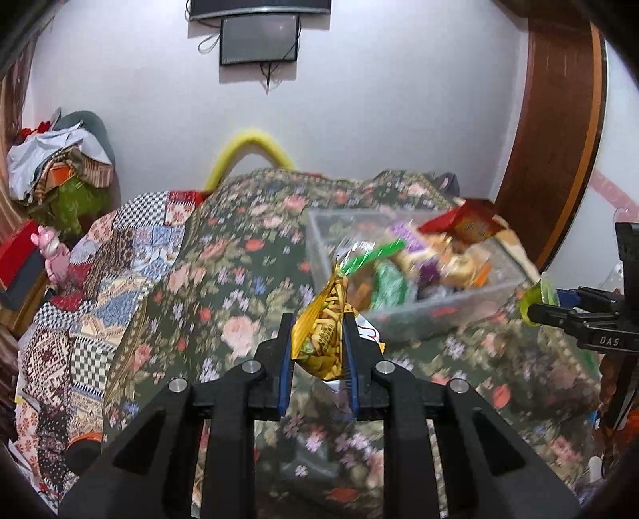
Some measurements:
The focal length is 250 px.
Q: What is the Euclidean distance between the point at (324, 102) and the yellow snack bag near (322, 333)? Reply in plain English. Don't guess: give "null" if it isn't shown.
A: Taking depth into account, the point at (324, 102) and the yellow snack bag near (322, 333) are 55.6 inches apart.
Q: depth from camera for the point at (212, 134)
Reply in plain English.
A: The point at (212, 134) sits 45.1 inches from the camera.
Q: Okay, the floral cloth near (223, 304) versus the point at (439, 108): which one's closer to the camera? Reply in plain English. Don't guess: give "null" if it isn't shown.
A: Between the point at (439, 108) and the floral cloth near (223, 304), the nearer to the camera turns out to be the floral cloth near (223, 304).
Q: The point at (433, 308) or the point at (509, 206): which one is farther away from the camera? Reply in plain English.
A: Of the pair the point at (433, 308) and the point at (509, 206), the one farther out is the point at (509, 206).
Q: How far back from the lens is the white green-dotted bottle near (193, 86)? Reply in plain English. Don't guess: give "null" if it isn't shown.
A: null
